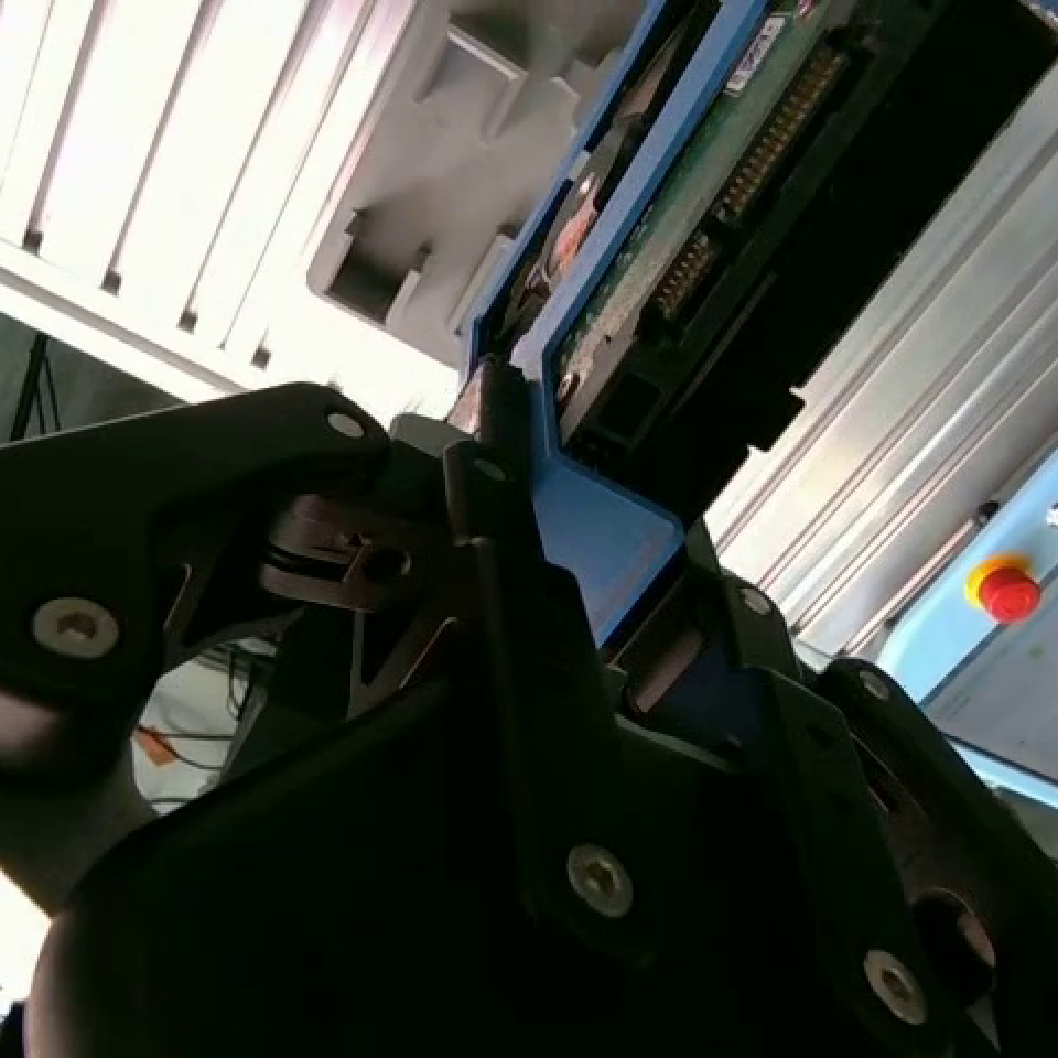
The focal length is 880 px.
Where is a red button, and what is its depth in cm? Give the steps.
Position in the image: (1008, 589)
Edge pixels: (989, 575), (1028, 614)
Size in the image = sqrt((1028 - 989)**2 + (614 - 575)**2) = 55 px
Actual size ~ 2.9 cm
Depth = focal length * actual size / size in the image = 880 * 2.9 / 55 = 46.4 cm
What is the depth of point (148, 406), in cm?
131.6
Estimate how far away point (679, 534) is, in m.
0.135
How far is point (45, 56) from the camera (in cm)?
37.8
